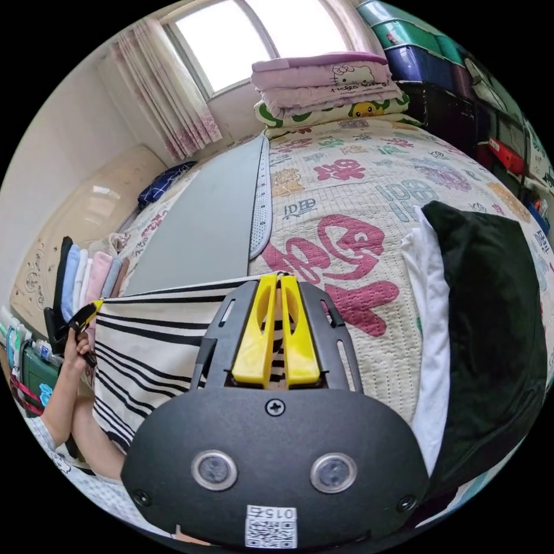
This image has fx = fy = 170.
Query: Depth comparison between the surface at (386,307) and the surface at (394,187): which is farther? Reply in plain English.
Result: I think the surface at (394,187).
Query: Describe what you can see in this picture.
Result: A gripper with yellow fingertips is over a bed with a patterned cover, where a person's hand helps hold black-and-white striped cloth near a grey board and piles of folded fabric.
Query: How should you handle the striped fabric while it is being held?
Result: Grip it gently near an edge and move slowly so the cloth doesn't get yanked or bunched up.
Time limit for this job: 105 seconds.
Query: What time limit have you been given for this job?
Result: The time limit is 105 seconds.
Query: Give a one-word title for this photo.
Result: Laundry
